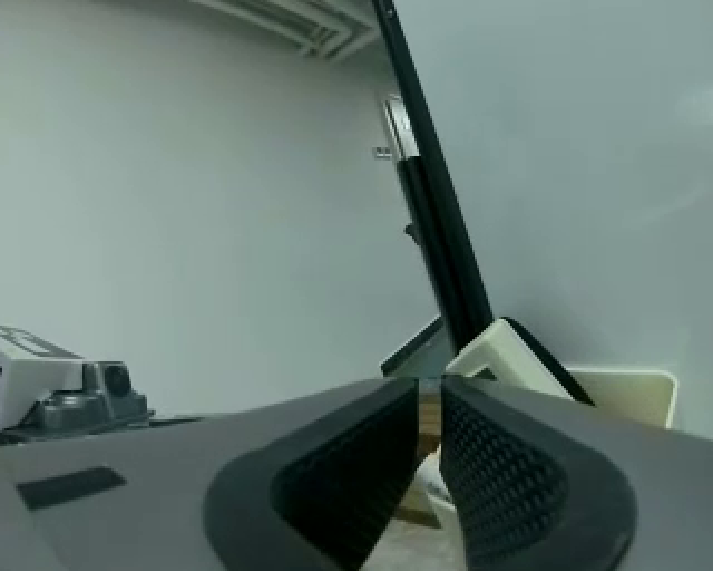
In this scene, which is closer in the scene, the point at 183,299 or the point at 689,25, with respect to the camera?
the point at 689,25

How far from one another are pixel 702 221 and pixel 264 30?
7.947ft

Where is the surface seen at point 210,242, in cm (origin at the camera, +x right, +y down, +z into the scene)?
(-65.0, -17.4, 148.3)

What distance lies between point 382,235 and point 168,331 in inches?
57.94

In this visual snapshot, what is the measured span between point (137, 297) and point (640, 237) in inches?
58.25

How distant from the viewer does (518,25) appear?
0.451 feet

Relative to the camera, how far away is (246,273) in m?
1.595

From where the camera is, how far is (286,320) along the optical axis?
5.614ft

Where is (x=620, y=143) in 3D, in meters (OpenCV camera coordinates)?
(0.127, -0.064, 0.120)

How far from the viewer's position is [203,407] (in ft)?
4.469

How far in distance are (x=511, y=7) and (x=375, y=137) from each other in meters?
2.527

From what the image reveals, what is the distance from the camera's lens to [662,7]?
7.7 cm

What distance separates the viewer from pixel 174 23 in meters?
1.364

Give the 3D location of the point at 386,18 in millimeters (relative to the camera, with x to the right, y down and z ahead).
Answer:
(15, -208, 214)

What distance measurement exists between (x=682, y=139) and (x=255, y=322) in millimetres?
1633

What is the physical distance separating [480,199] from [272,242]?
5.265 feet

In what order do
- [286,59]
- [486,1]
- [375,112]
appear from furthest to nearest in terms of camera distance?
[375,112] > [286,59] > [486,1]

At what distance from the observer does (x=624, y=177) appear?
0.409ft

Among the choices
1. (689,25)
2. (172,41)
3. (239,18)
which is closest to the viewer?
(689,25)

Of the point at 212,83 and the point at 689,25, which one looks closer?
the point at 689,25

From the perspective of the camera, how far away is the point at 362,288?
2.114 m

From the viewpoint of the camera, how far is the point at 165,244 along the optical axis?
4.395ft

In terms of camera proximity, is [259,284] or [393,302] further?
[393,302]
